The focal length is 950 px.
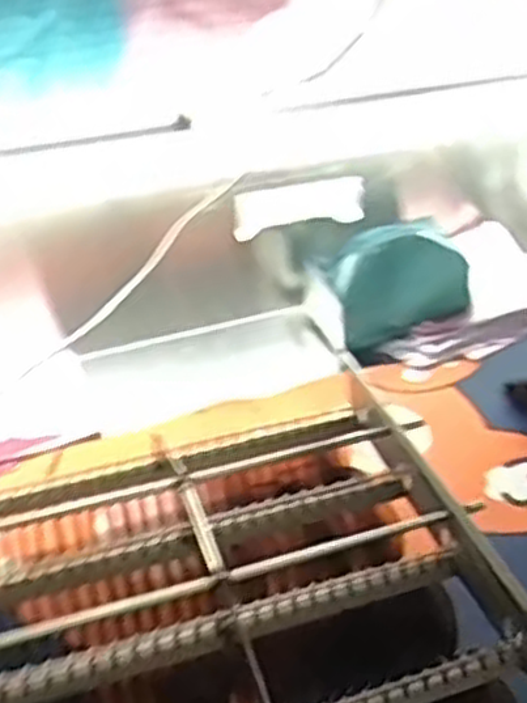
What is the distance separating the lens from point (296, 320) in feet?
3.126

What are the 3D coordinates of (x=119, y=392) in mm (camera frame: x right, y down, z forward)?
(-137, 39, 915)

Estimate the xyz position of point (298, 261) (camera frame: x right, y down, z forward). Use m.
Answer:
(0.036, -0.090, 0.952)

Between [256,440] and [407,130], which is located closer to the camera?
[256,440]

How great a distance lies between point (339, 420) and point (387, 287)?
0.236m

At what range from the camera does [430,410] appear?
82.7 cm

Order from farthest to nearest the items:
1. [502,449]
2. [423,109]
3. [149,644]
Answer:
1. [423,109]
2. [502,449]
3. [149,644]

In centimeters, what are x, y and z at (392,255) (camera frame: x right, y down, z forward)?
(12.3, -9.0, 89.4)

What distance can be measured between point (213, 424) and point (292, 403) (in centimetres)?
7.3

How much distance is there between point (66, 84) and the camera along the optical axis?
2.467 feet

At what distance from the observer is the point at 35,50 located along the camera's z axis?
2.400ft

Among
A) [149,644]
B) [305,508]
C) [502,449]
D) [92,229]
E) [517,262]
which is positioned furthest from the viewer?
[517,262]

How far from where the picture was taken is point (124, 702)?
1.810 ft

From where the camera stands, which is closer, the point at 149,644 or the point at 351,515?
the point at 149,644

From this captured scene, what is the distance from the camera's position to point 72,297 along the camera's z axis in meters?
0.936

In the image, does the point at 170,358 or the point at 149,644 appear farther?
the point at 170,358

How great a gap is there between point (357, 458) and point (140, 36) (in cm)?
37.4

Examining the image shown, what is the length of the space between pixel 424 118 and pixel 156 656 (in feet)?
2.830

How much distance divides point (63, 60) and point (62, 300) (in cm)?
26.4

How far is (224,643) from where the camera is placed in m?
0.545

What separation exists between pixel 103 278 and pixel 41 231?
7.2 centimetres

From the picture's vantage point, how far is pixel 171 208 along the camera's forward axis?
88.9cm

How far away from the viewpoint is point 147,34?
759 millimetres
